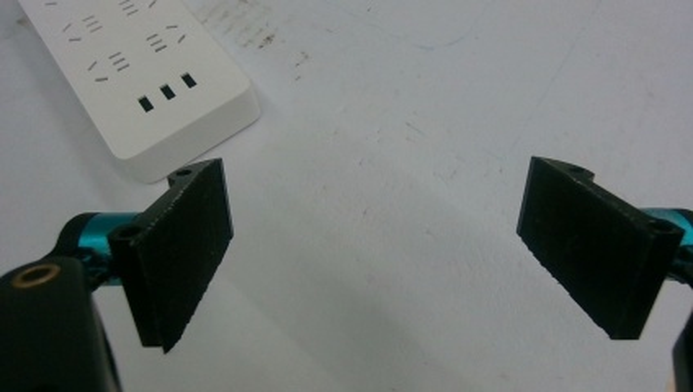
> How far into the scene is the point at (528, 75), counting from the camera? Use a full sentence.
Seen from the camera, the point at (528, 75) lies at a depth of 25.2 cm.
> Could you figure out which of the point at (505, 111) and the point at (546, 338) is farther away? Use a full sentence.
Between the point at (505, 111) and the point at (546, 338), the greater distance from the camera belongs to the point at (505, 111).
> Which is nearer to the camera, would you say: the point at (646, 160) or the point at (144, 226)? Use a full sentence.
When the point at (646, 160) and the point at (144, 226) are compared by distance to the camera, the closer is the point at (144, 226).
